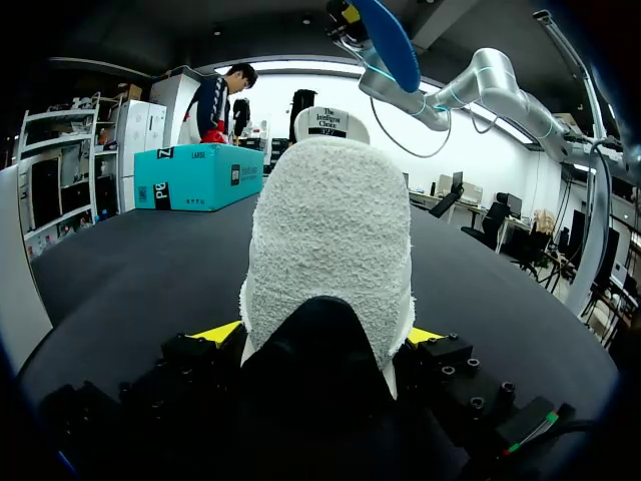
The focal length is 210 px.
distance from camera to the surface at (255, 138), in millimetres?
The camera is 2578 mm from the surface at (255, 138).
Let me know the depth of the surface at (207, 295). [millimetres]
Its depth is about 167 mm.
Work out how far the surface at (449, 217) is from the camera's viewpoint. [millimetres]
Close to 2910 mm.
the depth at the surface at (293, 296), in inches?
I'd say 3 in.
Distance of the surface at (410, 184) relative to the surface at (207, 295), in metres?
Around 3.52 m, point to point.
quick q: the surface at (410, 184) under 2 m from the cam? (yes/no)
No.
